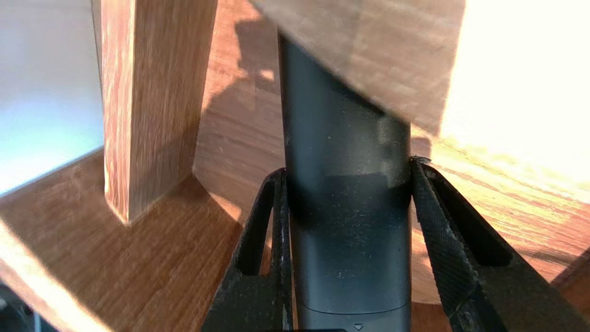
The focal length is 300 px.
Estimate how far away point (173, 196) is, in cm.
18.7
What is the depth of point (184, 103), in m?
0.166
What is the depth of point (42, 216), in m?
0.129
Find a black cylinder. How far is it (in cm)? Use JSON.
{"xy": [347, 139], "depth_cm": 9.4}
